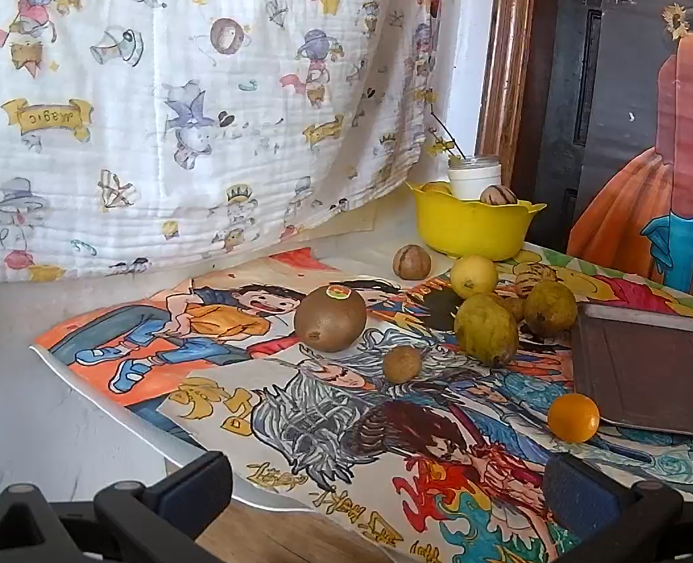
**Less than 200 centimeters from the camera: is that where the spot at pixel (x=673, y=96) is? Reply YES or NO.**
YES.

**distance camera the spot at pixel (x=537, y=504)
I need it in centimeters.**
Roughly 22.2 centimeters.

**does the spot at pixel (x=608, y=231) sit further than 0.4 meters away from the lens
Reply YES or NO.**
YES.

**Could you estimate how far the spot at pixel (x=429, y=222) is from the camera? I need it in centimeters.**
Roughly 72.8 centimeters.

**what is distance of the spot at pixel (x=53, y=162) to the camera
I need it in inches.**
Roughly 11.7 inches.

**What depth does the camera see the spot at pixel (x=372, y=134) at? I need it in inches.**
Roughly 25.6 inches.

